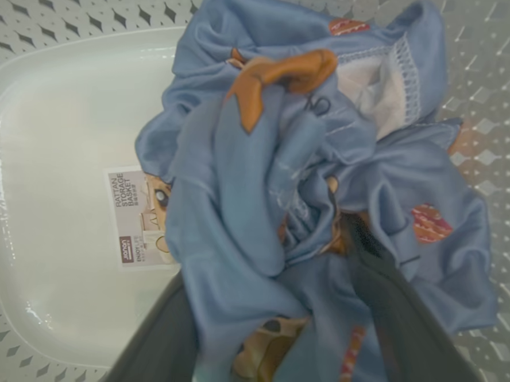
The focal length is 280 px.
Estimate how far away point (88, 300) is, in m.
0.160
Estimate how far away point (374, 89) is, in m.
0.114
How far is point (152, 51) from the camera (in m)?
0.149
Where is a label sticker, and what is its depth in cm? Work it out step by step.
Location: (136, 188)
Edges: (134, 167), (147, 268)
Size in pixels = sqrt((147 - 134)^2 + (268 - 167)^2) = 102 px
True size: about 5.9 cm
Depth = focal length * true size / size in pixels = 280 * 5.9 / 102 = 16.2 cm
